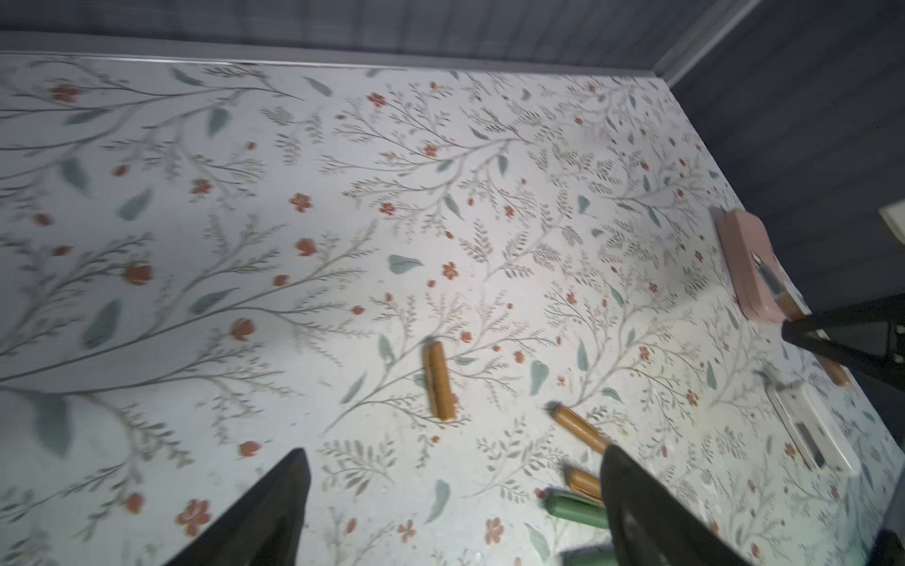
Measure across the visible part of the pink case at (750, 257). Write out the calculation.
Actual span ≈ 16.4 cm
Edges: (736, 209), (770, 321)
Apparent span = √((770 - 736)² + (321 - 209)²) = 117 px
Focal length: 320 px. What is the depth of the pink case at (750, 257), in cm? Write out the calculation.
Distance from the camera = focal length × actual span / apparent span = 320 × 16.4 / 117 = 44.9 cm
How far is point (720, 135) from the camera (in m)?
0.62
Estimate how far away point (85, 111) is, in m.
0.23
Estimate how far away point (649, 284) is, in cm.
40.0
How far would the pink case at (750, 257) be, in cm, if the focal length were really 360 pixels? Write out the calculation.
Distance from the camera = focal length × actual span / apparent span = 360 × 16.4 / 117 = 50.5 cm
